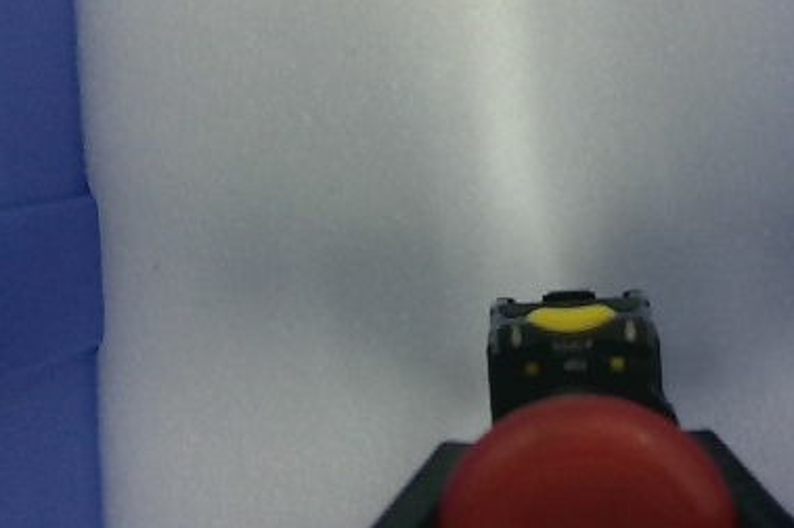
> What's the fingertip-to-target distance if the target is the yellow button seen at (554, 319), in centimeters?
Roughly 3.0 centimeters.
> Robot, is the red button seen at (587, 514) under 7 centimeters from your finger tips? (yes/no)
yes
